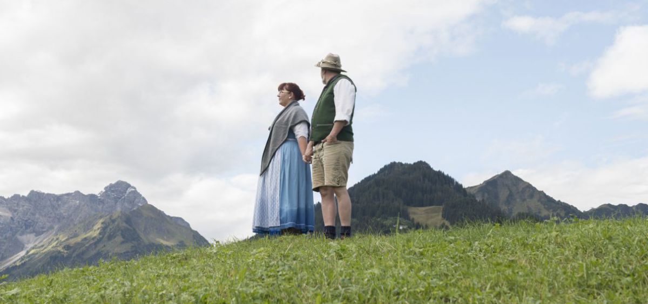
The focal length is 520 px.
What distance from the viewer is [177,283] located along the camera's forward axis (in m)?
5.88

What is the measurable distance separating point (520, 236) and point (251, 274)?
3.66 metres

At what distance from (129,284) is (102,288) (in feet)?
1.23

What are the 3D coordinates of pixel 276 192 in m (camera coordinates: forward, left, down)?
(11.12, 1.01, 0.86)

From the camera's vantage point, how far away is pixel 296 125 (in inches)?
442

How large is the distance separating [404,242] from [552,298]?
96.7 inches

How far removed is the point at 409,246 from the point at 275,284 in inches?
85.0

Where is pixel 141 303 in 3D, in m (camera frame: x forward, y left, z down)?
(5.30, 1.86, 1.54)

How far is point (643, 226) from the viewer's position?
23.0 feet

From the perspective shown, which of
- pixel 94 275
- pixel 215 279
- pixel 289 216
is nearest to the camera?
pixel 215 279

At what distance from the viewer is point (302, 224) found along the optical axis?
35.7 feet

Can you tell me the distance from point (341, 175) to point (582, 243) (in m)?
3.83

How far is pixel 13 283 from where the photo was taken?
1006 cm

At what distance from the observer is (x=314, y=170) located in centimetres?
923

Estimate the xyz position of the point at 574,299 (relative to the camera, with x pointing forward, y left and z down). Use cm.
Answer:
(473, -228, 134)

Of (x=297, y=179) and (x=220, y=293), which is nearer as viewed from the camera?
(x=220, y=293)

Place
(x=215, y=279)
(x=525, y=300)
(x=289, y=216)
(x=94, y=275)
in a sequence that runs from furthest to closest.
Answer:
1. (x=289, y=216)
2. (x=94, y=275)
3. (x=215, y=279)
4. (x=525, y=300)

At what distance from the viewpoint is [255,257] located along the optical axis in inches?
281

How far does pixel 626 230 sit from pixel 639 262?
133cm

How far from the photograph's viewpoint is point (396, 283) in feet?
16.8

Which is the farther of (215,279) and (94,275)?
(94,275)

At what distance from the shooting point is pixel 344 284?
17.0 feet

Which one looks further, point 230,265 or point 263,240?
point 263,240
